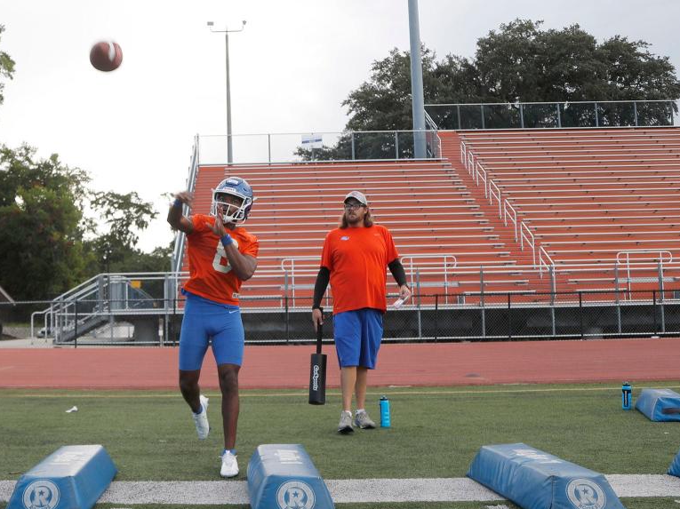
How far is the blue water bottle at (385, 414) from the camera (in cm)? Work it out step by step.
Opposite edges: (384, 396), (385, 428)
Physical size ≈ 27.7 cm
Size in the image = sqrt((385 - 384)^2 + (428 - 396)^2) = 32 px
Focal length ≈ 790 px
Distance from the camera = focal length * physical size / size in the image = 790 * 27.7 / 32 = 683.8 cm
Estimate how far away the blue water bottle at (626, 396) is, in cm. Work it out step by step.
Opposite edges: (626, 382), (627, 410)
Physical size ≈ 27.9 cm
Size in the image = sqrt((627 - 626)^2 + (410 - 382)^2) = 28 px
Distance from the camera = focal length * physical size / size in the image = 790 * 27.9 / 28 = 787.2 cm
